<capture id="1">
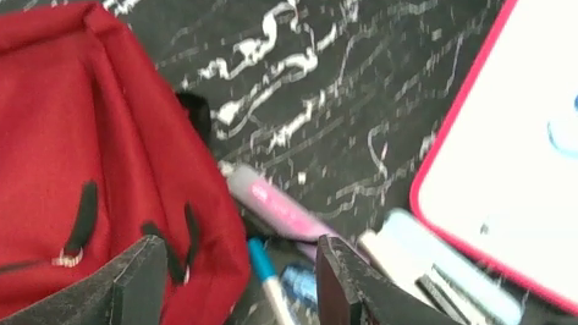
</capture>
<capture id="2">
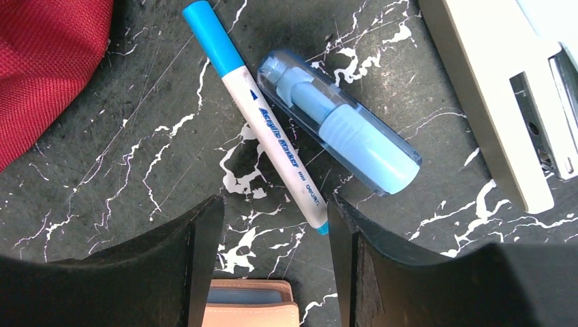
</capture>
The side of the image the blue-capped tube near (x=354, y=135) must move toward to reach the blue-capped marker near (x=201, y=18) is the left.
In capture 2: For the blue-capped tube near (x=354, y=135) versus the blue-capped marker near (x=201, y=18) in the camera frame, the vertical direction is down.
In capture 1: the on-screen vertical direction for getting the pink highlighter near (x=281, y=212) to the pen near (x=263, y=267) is down
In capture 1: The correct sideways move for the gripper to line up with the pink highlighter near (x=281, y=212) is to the right.
